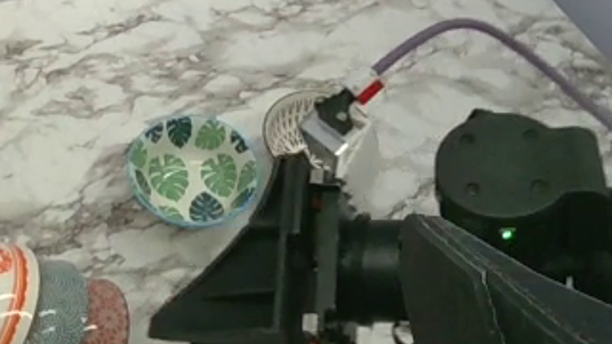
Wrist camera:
**Would a 5 cm gap between the fingers be wide enough for the hexagon-patterned bowl at pixel (196, 171)?**
No

**Would moving the hexagon-patterned bowl at pixel (196, 171) left or right bring it to the horizontal centre of the image?**
Right

